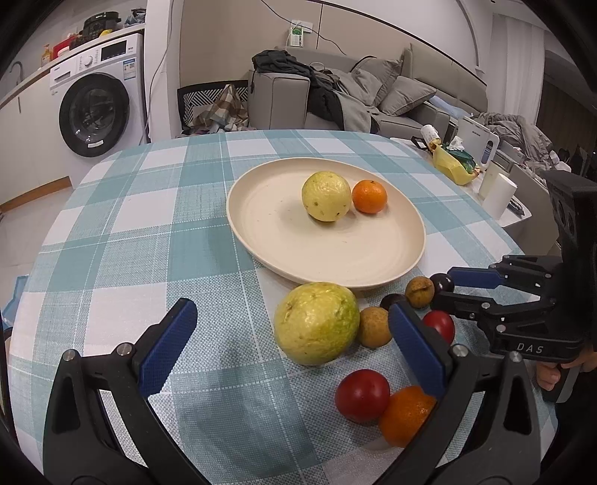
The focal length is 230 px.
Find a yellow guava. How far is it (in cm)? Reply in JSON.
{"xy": [327, 196], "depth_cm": 19.9}
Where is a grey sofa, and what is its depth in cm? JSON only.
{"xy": [278, 99], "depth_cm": 92.2}
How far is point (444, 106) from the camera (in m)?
1.46
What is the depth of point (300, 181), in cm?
27.5
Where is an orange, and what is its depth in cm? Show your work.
Location: (369, 196)
Endpoints: (369, 179), (369, 215)
Size in pixels = 215 - 179 = 36 px
True size ~ 3.9 cm
Depth = focal length * true size / size in pixels = 230 * 3.9 / 36 = 24.9 cm
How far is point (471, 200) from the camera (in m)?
0.34
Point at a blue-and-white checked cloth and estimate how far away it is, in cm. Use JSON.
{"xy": [149, 231], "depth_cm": 19.8}
